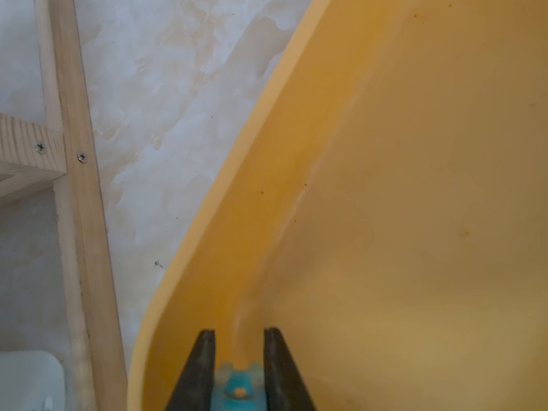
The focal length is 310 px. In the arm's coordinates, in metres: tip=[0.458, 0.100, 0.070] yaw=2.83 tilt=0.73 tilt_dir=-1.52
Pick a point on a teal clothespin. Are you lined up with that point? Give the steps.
Teal clothespin: pixel (240, 403)
Where the gripper would land if lowered vertically: (240, 352)
Error right in the image ≈ 0.006 m
Error up in the image ≈ -0.005 m
Image right, in the arm's axes = (cos(yaw), sin(yaw)) = (cos(2.83), sin(2.83)) = (-0.952, 0.307)
Image up, in the arm's axes = (-sin(yaw), cos(yaw)) = (-0.307, -0.952)
Move = error right × image right + error up × image up = 0.006 × (-0.952, 0.307) + (-0.005) × (-0.307, -0.952) = (-0.004, 0.007) m
Goal = tip + move = (0.458, 0.100) + (-0.004, 0.007) = (0.454, 0.107) m
Distance to move = √((-0.004)² + 0.007²) = 0.008 m
Lined up (within 0.02 m)? 0.008 < 0.02, so yes
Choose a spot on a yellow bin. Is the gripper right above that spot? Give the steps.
Yellow bin: pixel (475, 199)
Where the gripper would land if lowered vertically: (240, 352)
Error right in the image ≈ 0.085 m
Error up in the image ≈ 0.048 m
Image right, in the arm's axes = (cos(yaw), sin(yaw)) = (cos(2.83), sin(2.83)) = (-0.952, 0.307)
Image up, in the arm's axes = (-sin(yaw), cos(yaw)) = (-0.307, -0.952)
Move = error right × image right + error up × image up = 0.085 × (-0.952, 0.307) + 0.048 × (-0.307, -0.952) = (-0.096, -0.020) m
Goal = tip + move = (0.458, 0.100) + (-0.096, -0.020) = (0.362, 0.080) m
Distance to move = √((-0.096)² + (-0.020)²) = 0.098 m
Lined up (within 0.02 m)? 0.098 ≥ 0.02, so no
